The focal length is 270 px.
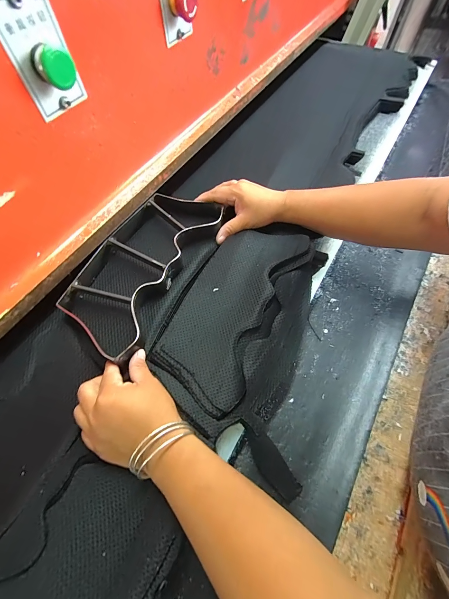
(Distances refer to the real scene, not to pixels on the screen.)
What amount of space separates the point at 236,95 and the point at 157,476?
2.152 ft

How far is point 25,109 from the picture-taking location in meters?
0.26

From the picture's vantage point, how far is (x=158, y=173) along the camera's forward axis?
0.44 metres

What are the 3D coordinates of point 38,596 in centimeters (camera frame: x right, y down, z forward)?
(-16.6, 26.5, 23.9)

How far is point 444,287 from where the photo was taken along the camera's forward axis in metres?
0.45

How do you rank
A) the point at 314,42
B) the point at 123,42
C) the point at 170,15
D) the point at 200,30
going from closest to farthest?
1. the point at 123,42
2. the point at 170,15
3. the point at 200,30
4. the point at 314,42

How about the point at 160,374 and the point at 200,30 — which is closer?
the point at 160,374

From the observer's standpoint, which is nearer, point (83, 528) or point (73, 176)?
point (83, 528)

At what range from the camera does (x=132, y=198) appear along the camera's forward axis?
16.02 inches

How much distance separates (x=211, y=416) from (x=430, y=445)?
0.21 m

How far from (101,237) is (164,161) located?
0.553 feet

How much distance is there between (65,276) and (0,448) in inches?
8.20

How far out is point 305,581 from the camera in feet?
0.64

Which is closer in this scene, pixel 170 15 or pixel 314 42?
pixel 170 15

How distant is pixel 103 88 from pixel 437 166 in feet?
2.25

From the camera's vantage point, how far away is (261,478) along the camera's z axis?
32.8cm

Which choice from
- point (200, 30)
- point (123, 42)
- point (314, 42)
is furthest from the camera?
point (314, 42)

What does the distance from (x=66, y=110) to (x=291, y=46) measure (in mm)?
641

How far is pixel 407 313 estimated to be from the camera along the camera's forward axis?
42.3 centimetres

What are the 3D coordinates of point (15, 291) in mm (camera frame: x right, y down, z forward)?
(-255, -10, 327)

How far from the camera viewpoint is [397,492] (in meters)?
0.31

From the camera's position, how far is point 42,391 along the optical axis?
0.33 meters

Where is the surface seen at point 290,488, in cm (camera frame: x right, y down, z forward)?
(7.9, 22.6, 32.0)
